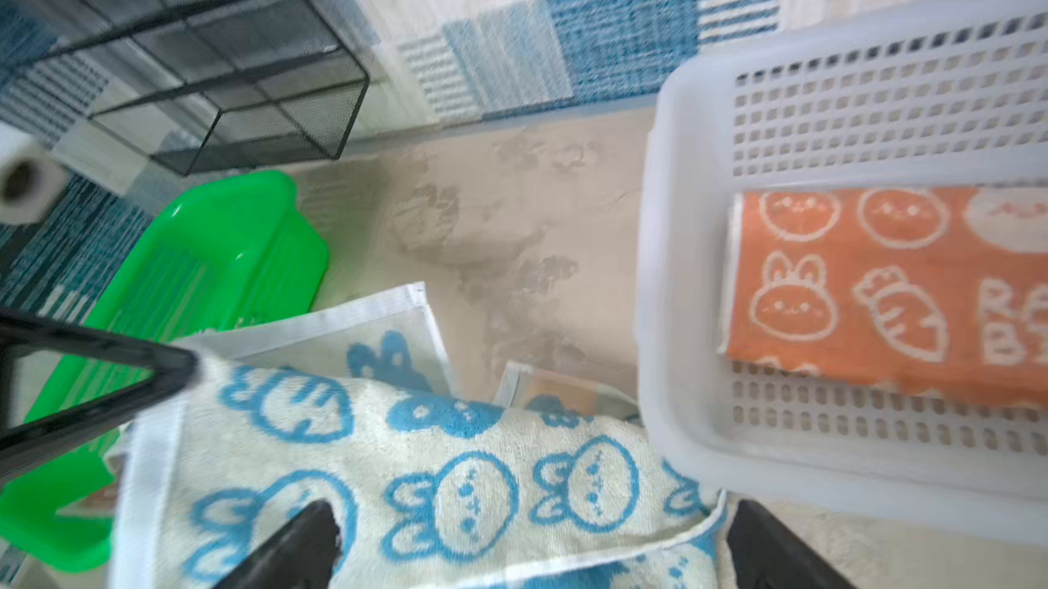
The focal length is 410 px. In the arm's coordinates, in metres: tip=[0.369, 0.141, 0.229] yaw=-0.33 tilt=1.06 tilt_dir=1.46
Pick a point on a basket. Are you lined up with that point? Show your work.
Basket: at (964, 87)
Going straight down, the gripper lands at: (630, 549)
Error right in the picture ≈ 0.240 m
Error up in the picture ≈ 0.230 m
Picture right, in the arm's axes = (cos(yaw), sin(yaw)) = (cos(-0.33), sin(-0.33)) = (0.946, -0.324)
Picture up, in the arm's axes = (-sin(yaw), cos(yaw)) = (0.324, 0.946)
Move = error right × picture right + error up × picture up = 0.240 × (0.946, -0.324) + 0.230 × (0.324, 0.946) = (0.302, 0.140) m
Goal = tip + move = (0.369, 0.141) + (0.302, 0.140) = (0.671, 0.281) m
Length of the move = √(0.302² + 0.140²) = 0.333 m
Lined up (within 0.02 m)? 0.333 ≥ 0.02, so no
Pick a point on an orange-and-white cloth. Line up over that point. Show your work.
Orange-and-white cloth: at (948, 291)
Going straight down, the gripper lands at: (630, 549)
Error right in the picture ≈ 0.202 m
Error up in the picture ≈ 0.125 m
Picture right, in the arm's axes = (cos(yaw), sin(yaw)) = (cos(-0.33), sin(-0.33)) = (0.946, -0.324)
Picture up, in the arm's axes = (-sin(yaw), cos(yaw)) = (0.324, 0.946)
Move = error right × picture right + error up × picture up = 0.202 × (0.946, -0.324) + 0.125 × (0.324, 0.946) = (0.232, 0.053) m
Goal = tip + move = (0.369, 0.141) + (0.232, 0.053) = (0.601, 0.194) m
Length of the move = √(0.232² + 0.053²) = 0.238 m
Already lined up (within 0.02 m)? 0.238 ≥ 0.02, so no
